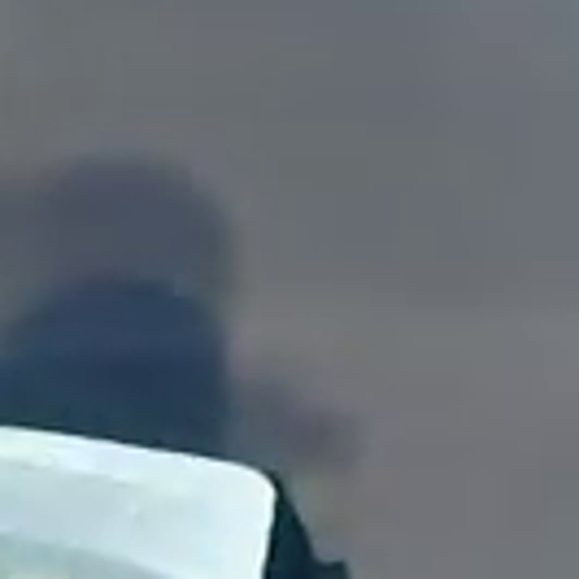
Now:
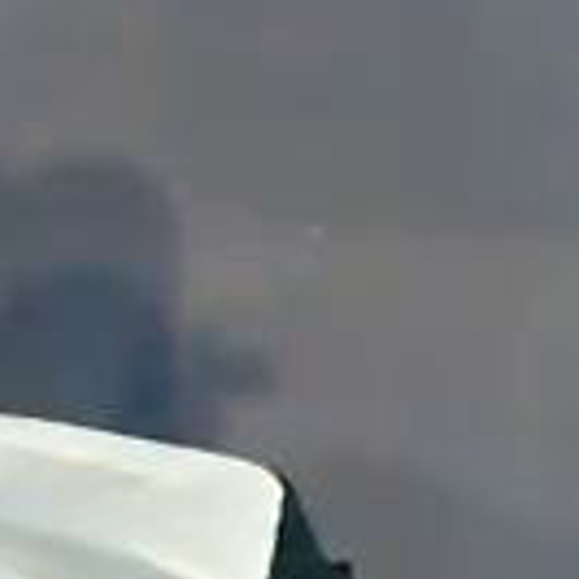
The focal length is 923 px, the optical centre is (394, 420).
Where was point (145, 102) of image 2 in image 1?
out of view
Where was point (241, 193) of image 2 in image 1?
[98, 242]
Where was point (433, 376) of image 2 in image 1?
[357, 479]
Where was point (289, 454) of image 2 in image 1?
hidden
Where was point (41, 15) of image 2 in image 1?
out of view
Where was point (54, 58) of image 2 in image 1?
out of view
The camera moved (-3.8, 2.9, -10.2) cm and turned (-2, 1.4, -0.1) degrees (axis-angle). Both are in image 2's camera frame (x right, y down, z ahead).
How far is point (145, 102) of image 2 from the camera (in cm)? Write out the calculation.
Match in image 1: out of view, so can't triangulate
Depth by eye ≈ 36.9 cm
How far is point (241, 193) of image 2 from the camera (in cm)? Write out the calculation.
Match in image 1: (98, 242)
Lens distortion: too large to triangulate
Depth by eye ≈ 38.5 cm
